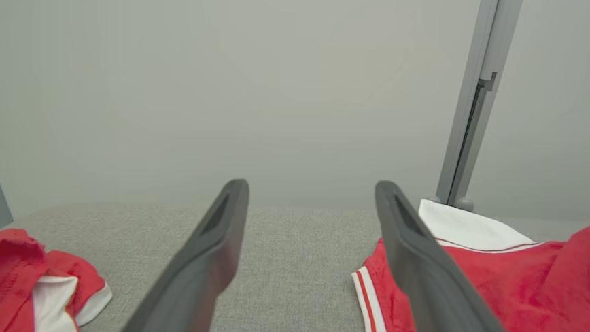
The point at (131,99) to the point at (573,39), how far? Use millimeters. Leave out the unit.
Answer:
809
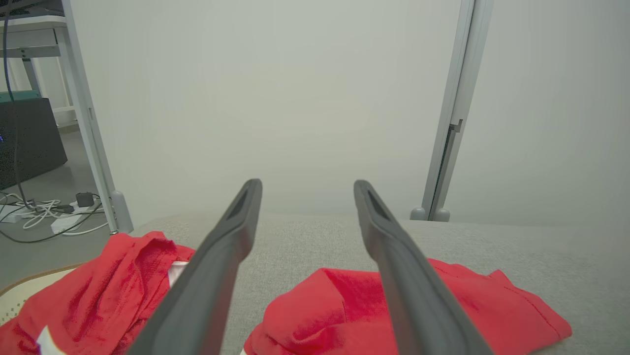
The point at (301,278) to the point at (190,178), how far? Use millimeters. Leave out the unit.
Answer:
585
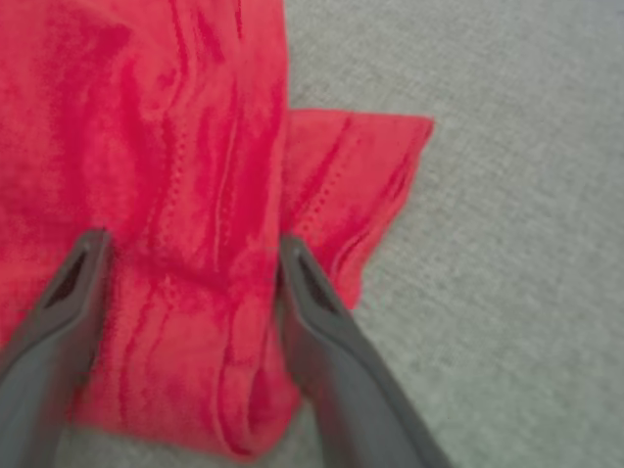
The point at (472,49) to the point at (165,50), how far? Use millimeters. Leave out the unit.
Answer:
103
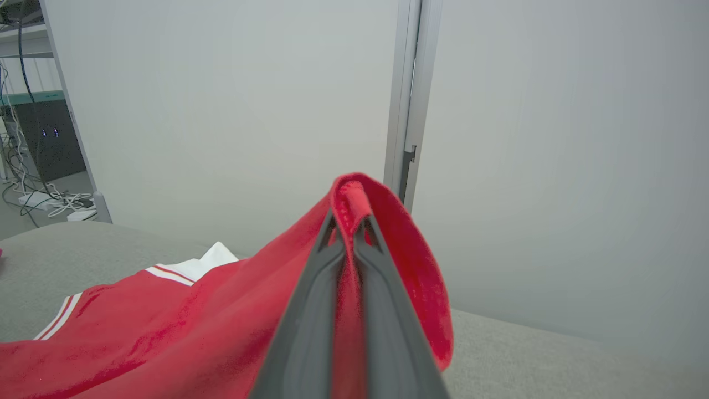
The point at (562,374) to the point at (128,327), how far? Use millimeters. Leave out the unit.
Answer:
435
